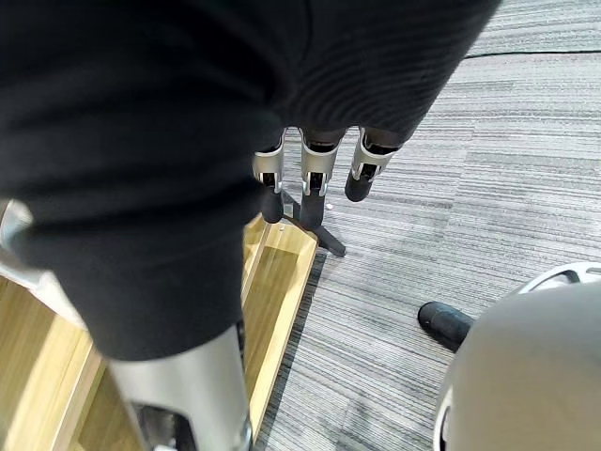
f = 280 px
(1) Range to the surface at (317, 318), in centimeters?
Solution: The surface at (317, 318) sits about 62 centimeters away.
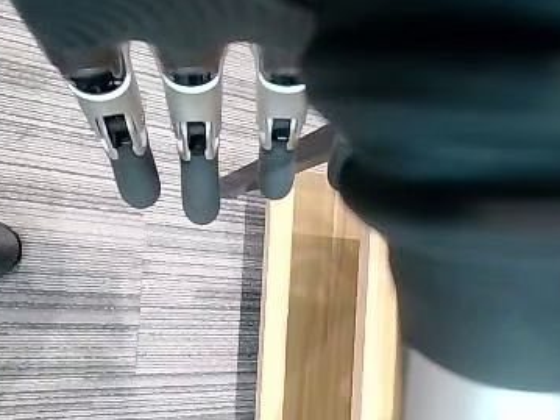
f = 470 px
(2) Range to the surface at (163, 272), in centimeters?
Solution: The surface at (163, 272) sits about 56 centimeters away.
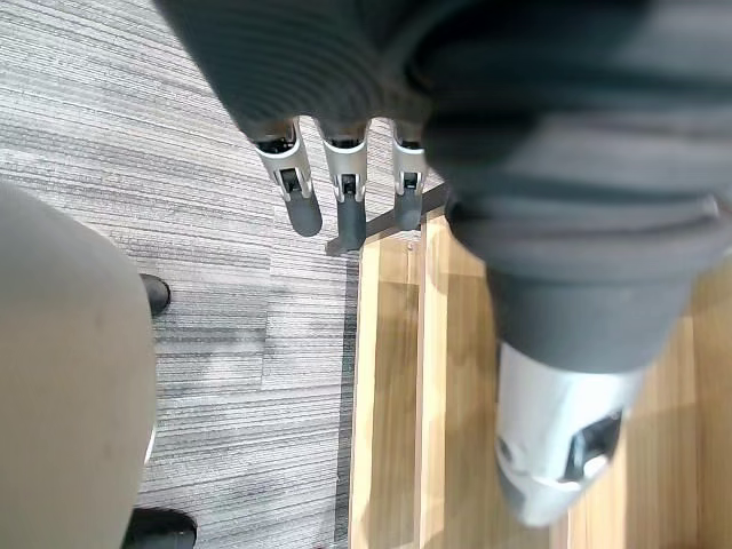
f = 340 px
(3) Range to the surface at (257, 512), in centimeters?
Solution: The surface at (257, 512) sits about 54 centimeters away.
